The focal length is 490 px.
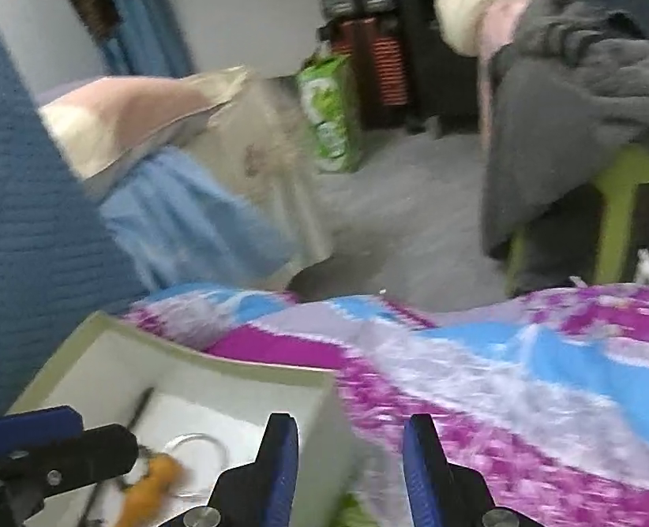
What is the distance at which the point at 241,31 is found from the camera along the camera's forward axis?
218.2 cm

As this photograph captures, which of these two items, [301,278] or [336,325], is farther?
[301,278]

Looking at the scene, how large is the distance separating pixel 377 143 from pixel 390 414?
4.650ft

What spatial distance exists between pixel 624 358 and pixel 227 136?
0.629 metres

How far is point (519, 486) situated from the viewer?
29.3 centimetres

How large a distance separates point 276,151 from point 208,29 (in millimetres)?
1755

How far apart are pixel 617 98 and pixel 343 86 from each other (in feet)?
3.286

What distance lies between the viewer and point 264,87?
32.68 inches

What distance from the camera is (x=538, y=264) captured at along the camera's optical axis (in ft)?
2.903

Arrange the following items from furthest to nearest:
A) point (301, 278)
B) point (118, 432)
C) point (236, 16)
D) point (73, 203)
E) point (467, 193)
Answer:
point (236, 16) > point (467, 193) > point (301, 278) > point (73, 203) > point (118, 432)

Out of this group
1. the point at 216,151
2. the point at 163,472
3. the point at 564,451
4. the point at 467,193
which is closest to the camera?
the point at 564,451

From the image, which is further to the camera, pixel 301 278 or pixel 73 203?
pixel 301 278

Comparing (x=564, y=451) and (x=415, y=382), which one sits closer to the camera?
(x=564, y=451)

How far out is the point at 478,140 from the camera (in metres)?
1.543

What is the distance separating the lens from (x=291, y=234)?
0.947m

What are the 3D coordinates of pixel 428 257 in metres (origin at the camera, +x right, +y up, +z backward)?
(0.249, 0.016, -1.148)

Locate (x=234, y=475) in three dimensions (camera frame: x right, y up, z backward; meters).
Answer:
(-0.019, -0.043, -0.092)

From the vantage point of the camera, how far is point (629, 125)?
0.513 metres

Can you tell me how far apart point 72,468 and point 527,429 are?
0.992 feet

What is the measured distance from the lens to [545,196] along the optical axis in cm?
67.2

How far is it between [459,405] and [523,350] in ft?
0.243

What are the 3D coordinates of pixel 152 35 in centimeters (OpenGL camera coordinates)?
(-85.6, 114.6, -212.6)

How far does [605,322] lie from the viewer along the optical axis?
37.2 cm
